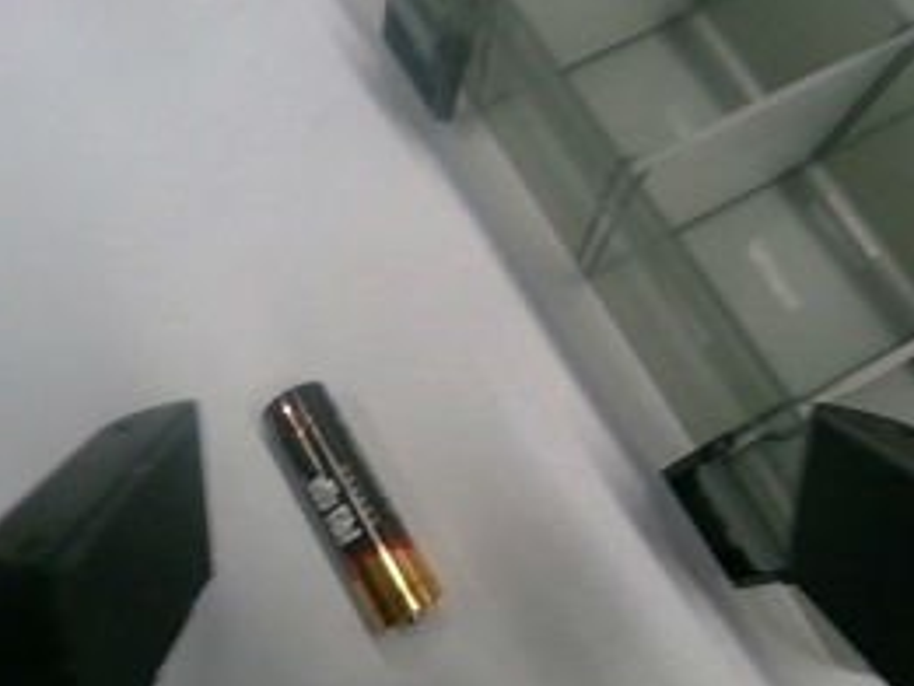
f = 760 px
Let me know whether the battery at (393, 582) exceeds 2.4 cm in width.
No
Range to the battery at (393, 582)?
Its depth is about 13.9 cm.
